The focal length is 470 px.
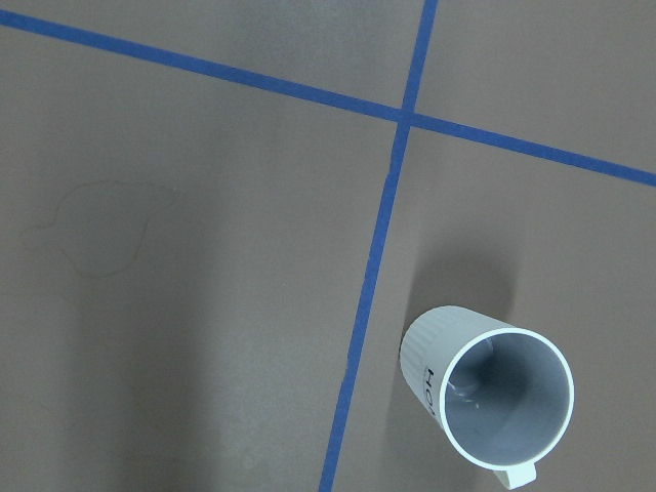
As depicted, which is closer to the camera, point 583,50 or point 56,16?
point 56,16

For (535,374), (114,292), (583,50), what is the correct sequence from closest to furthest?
(535,374) → (114,292) → (583,50)

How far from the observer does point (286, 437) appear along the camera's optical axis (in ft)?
1.159

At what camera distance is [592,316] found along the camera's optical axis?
378mm

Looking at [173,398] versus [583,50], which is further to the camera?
[583,50]

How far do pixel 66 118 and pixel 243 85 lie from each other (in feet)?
0.401

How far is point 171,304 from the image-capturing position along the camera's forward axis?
338 millimetres

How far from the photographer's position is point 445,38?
351 millimetres

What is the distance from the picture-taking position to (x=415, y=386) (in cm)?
32.3

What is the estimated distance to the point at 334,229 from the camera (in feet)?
1.146

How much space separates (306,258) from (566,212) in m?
0.206

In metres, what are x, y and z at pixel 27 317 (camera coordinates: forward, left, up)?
(0.327, 0.209, -0.050)

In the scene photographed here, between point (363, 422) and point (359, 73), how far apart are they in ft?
0.855

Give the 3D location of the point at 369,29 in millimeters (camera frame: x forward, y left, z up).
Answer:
(344, -29, 156)

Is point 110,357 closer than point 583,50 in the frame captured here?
Yes

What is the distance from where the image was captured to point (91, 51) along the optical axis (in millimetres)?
322

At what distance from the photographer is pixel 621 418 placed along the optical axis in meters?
0.386

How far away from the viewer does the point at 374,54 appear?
34.6 cm

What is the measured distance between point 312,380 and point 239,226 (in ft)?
0.416

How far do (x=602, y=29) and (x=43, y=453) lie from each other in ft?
1.707

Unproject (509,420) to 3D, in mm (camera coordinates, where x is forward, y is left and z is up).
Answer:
(318, -121, -118)

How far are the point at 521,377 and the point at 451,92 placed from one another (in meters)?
0.211

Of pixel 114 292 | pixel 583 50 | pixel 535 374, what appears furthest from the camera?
pixel 583 50
